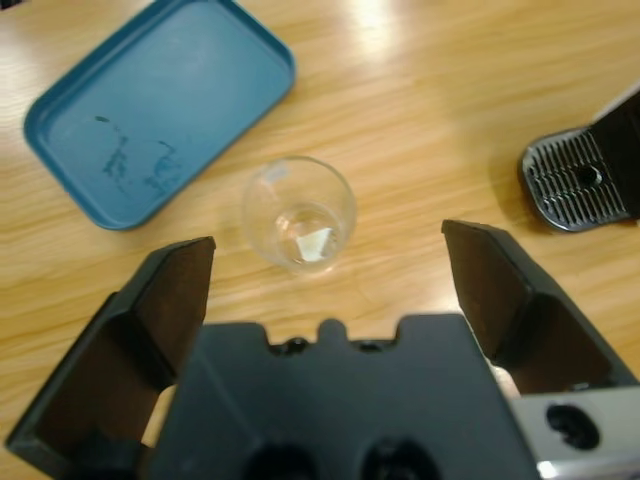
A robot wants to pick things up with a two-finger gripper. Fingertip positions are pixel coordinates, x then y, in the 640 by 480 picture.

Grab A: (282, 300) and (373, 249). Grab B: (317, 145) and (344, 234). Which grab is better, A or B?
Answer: B

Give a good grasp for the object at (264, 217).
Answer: [[246, 251], [348, 180]]

